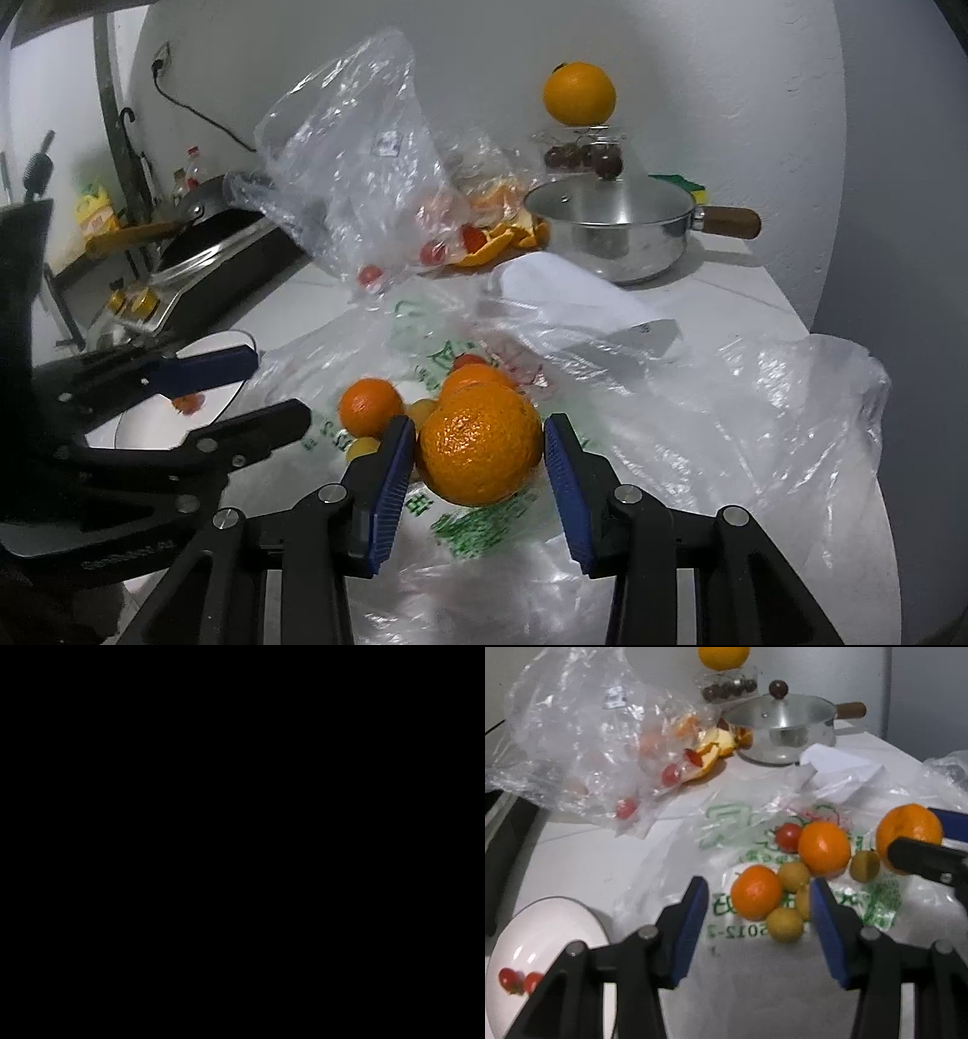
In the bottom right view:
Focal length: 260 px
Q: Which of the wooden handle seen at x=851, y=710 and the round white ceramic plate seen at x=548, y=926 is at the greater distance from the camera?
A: wooden handle
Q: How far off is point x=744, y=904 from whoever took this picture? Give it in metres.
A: 0.170
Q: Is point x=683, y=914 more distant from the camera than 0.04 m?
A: yep
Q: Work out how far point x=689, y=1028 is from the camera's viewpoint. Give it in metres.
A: 0.136
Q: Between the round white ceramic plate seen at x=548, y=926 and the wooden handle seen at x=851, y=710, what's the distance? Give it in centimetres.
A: 48.3
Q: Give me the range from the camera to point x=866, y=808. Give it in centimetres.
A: 20.6
